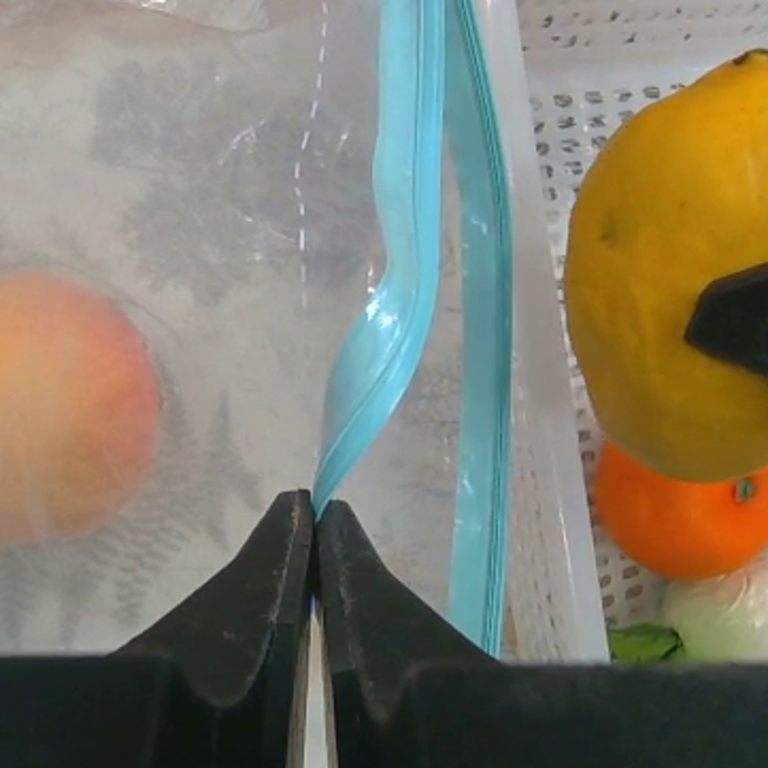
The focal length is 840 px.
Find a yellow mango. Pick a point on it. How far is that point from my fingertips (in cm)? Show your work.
Where the fingertips would meet: at (313, 517), depth ≈ 14.9 cm
Yellow mango: at (737, 173), depth ≈ 15.1 cm
Ahead = object depth - fingertip depth = 15.1 - 14.9 = 0.2 cm
Right of the fingertips ≈ 7.7 cm
Down from the fingertips ≈ -6.2 cm
Distance = sqrt(ahead^2 + right^2 + down^2) = sqrt(0.2^2 + 7.7^2 + (-6.2)^2) = 9.9 cm
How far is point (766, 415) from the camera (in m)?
0.165
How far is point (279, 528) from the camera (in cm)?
12.4
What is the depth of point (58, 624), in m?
0.295
